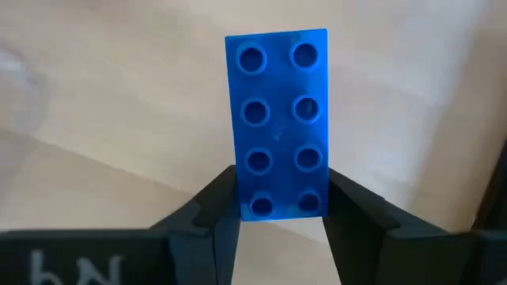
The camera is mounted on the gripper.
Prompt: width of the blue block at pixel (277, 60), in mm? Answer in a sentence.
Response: From the image, the width of the blue block at pixel (277, 60) is estimated at 31 millimetres.

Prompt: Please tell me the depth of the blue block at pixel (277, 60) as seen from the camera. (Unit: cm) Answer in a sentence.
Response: Seen from the camera, the blue block at pixel (277, 60) lies at a depth of 7.9 centimetres.

